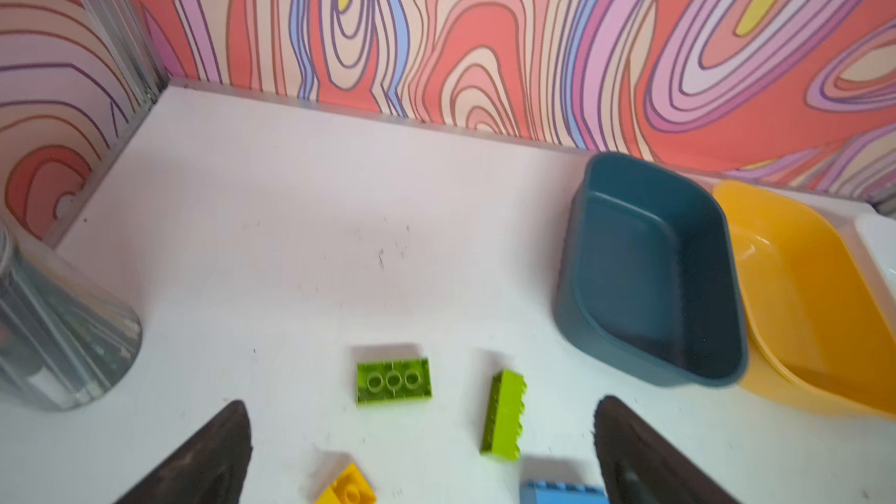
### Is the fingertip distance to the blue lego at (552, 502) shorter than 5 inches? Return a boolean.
false

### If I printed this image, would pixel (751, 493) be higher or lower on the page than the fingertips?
lower

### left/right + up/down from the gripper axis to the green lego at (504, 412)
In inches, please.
right: 3.0, then down: 6.7

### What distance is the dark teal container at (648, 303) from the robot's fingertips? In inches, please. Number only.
15.9

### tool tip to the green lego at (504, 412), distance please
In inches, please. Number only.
8.9

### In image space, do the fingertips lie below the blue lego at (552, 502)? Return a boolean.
false

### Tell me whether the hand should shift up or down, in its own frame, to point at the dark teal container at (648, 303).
down

